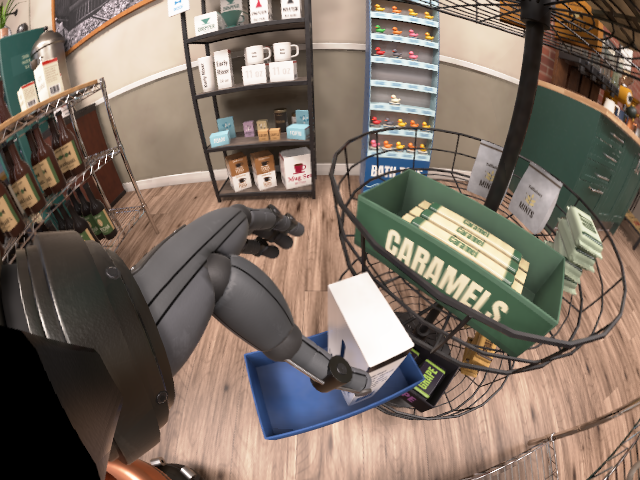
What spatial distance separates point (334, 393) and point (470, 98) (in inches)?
65.79

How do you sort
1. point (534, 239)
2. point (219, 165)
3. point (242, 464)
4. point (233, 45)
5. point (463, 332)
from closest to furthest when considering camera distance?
point (534, 239), point (242, 464), point (463, 332), point (233, 45), point (219, 165)

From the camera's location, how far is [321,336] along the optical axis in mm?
332

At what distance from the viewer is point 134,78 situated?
1.012 meters

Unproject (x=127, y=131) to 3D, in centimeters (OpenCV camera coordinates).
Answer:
(-142.0, -80.0, 126.0)

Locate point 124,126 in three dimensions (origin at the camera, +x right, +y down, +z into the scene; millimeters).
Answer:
(-1436, -834, 1229)

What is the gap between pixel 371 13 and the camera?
2.394 ft

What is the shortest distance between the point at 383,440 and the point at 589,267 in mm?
629

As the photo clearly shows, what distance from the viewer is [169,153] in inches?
55.95

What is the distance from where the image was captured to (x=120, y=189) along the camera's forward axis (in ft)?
4.964

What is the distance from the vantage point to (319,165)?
1512mm

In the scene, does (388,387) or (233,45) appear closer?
(388,387)

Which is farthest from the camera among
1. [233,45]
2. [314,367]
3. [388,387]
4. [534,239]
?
[233,45]

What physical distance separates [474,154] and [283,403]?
1797 millimetres

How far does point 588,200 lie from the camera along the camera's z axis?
88.0 cm

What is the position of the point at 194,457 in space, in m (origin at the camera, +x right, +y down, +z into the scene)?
(-0.360, 0.623, 0.425)

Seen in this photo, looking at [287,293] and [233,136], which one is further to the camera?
[233,136]

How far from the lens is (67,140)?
50.2 cm

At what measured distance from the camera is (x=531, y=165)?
30.9cm

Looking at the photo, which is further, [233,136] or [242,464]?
[233,136]

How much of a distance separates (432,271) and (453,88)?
1.471 metres

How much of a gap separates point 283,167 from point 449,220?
43.50 inches

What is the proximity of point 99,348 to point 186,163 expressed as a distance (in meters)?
1.811
